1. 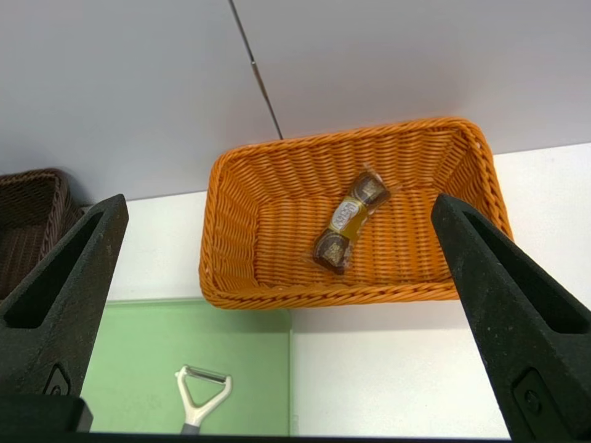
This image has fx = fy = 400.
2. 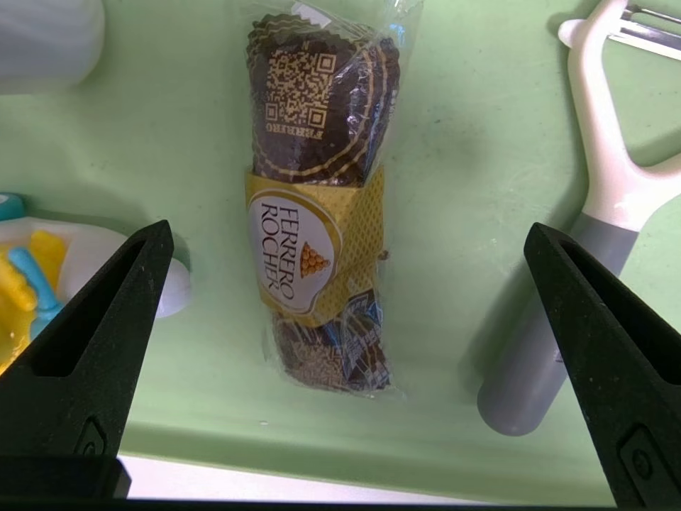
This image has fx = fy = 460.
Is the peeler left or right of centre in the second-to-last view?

left

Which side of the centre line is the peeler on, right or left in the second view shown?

right

